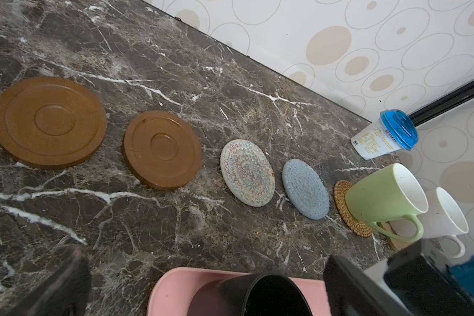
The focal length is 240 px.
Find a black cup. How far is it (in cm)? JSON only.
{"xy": [251, 310], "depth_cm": 25.5}
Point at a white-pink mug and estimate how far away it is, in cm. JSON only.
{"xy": [443, 221], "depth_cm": 43.0}
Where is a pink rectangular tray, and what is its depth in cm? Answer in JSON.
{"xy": [176, 288], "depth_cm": 25.2}
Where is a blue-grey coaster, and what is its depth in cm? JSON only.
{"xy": [306, 190], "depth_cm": 42.8}
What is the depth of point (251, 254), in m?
0.320
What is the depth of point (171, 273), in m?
0.246
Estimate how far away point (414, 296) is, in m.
0.119
